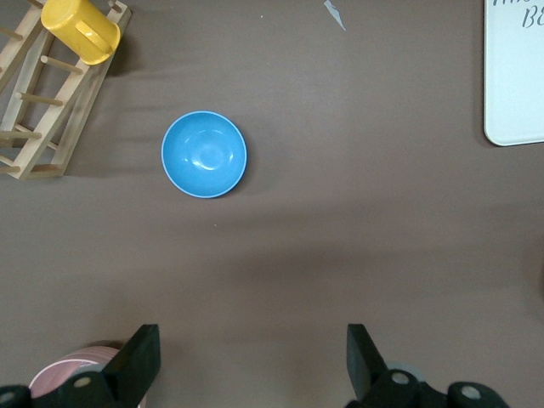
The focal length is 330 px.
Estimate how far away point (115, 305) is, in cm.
62.6
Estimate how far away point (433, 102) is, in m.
0.539
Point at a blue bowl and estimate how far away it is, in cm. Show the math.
Pixel: (205, 152)
Edge pixels: (204, 111), (204, 197)
Span in pixels = 197 − 111 = 86 px
Real span ≈ 13.6 cm
Distance from the camera = focal length × real span ÷ span in pixels = 330 × 13.6 ÷ 86 = 52.2 cm
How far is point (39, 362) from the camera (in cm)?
65.4
